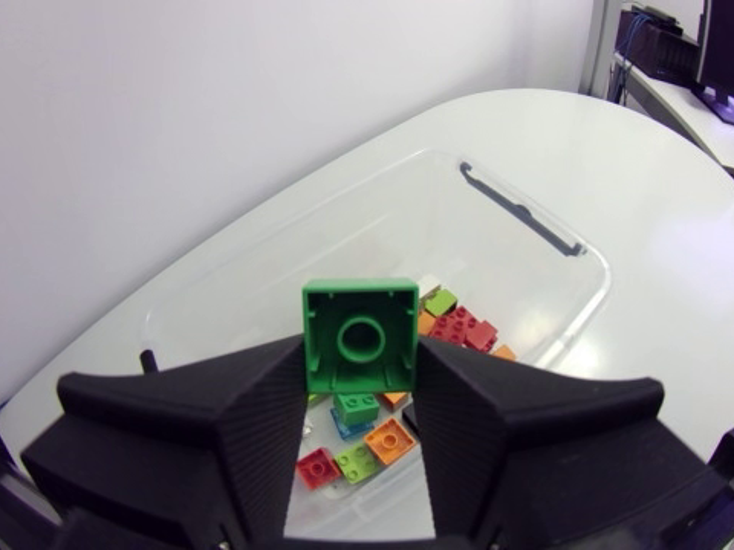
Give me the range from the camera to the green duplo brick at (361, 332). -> 109 mm
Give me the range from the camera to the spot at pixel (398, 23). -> 477 mm
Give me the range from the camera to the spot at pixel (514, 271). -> 281 mm
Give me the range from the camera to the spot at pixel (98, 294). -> 414 mm
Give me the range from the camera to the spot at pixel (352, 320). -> 100 mm
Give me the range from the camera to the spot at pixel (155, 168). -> 380 mm
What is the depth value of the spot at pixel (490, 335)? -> 320 mm
